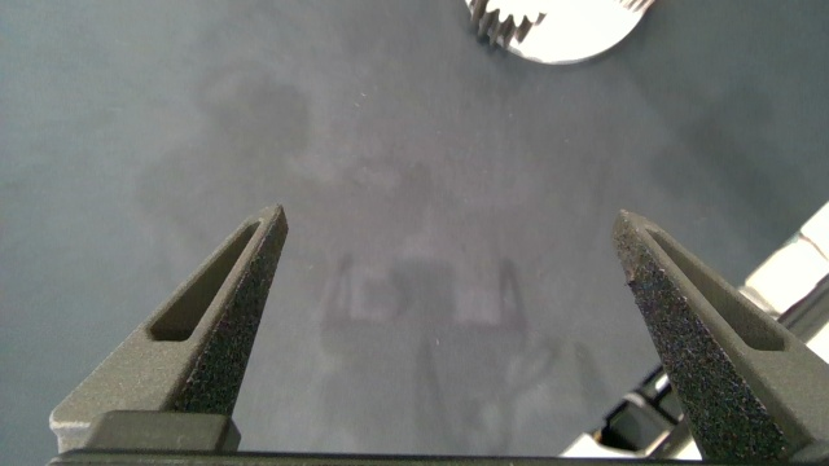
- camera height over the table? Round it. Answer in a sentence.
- It's 11 inches up.
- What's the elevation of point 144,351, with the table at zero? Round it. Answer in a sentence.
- It's 8 inches up.
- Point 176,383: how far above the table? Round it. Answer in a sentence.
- It's 8 inches up.
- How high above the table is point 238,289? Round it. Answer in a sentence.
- Its height is 7 inches.
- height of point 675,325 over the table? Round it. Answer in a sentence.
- It's 7 inches up.
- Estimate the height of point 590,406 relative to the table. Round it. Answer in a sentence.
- Its height is 0 inches.
